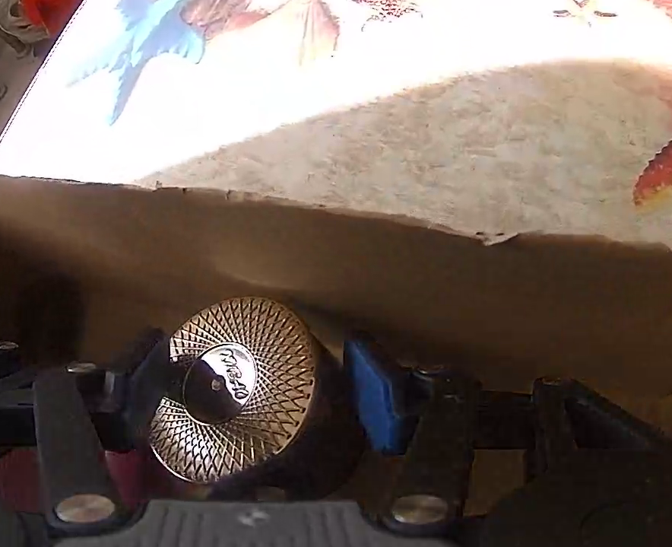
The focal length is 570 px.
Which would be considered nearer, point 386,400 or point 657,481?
point 657,481

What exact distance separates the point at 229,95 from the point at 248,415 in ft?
0.67

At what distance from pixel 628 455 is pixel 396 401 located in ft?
0.14

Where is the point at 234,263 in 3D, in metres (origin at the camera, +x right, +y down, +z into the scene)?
(-0.026, -0.003, 0.146)

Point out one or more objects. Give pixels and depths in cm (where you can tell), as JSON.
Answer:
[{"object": "patterned metal can", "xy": [236, 392], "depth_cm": 13.8}, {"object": "seashell mat", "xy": [473, 124]}]

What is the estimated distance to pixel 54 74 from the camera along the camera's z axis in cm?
35.3

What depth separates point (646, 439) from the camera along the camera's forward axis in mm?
74

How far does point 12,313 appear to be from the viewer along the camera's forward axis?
25.4 cm

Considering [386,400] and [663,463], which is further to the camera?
[386,400]

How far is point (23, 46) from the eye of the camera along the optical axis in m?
1.28

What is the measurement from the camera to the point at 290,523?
58 millimetres

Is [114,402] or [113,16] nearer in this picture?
[114,402]

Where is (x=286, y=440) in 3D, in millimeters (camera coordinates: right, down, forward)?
(-11, 40, 131)

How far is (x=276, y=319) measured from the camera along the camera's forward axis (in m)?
0.14

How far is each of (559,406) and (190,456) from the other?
0.09 m

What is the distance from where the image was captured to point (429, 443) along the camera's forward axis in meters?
0.08

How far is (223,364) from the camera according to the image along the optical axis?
0.466ft

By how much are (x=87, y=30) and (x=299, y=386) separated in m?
0.35
